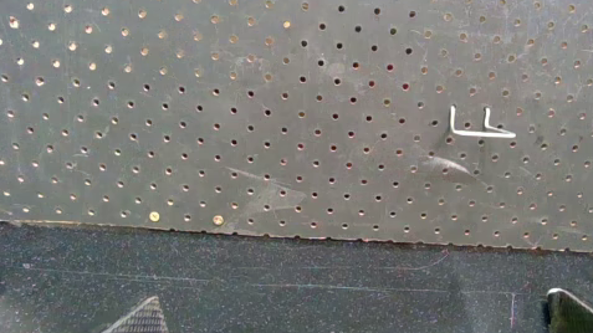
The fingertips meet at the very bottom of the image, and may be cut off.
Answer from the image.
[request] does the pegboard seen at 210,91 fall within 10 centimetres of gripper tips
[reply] no
